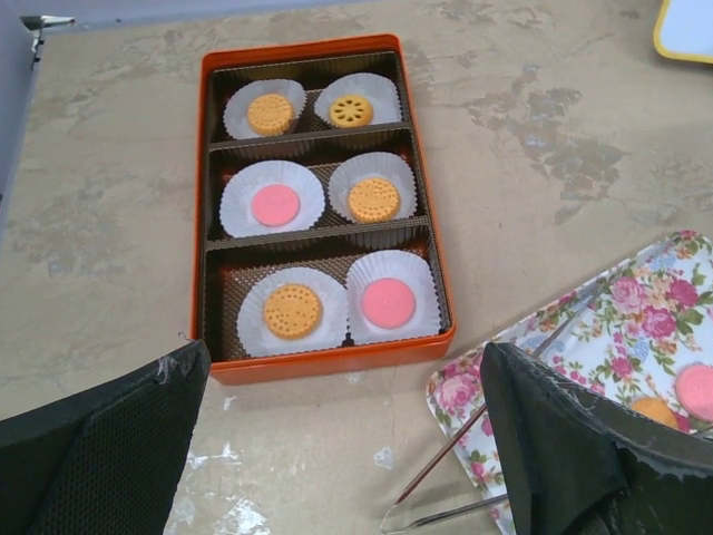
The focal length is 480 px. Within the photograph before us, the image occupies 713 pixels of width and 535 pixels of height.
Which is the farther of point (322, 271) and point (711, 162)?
point (711, 162)

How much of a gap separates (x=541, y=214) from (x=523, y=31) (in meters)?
0.25

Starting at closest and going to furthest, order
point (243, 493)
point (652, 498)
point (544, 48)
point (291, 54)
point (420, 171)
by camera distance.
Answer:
point (652, 498) → point (243, 493) → point (420, 171) → point (291, 54) → point (544, 48)

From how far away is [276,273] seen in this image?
1.373 feet

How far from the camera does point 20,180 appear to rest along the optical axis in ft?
1.64

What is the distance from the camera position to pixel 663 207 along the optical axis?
0.44m

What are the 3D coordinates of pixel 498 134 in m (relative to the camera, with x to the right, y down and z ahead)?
(0.148, -0.138, 0.490)

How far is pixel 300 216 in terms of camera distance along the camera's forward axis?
44.8 cm

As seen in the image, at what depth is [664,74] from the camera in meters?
0.51

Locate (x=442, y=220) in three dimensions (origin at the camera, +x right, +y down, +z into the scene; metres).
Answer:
(0.082, -0.045, 0.451)

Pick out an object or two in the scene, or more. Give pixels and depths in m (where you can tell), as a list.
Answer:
- floral tray (681, 323): 0.392 m
- orange cookie (656, 410)

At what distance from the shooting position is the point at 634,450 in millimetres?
69

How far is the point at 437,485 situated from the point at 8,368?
36.8 cm

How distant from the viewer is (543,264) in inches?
16.80

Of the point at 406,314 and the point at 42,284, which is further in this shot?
the point at 42,284

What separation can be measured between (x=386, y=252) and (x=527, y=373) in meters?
0.31

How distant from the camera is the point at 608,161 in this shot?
0.47 meters

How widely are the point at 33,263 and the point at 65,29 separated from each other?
32.7cm
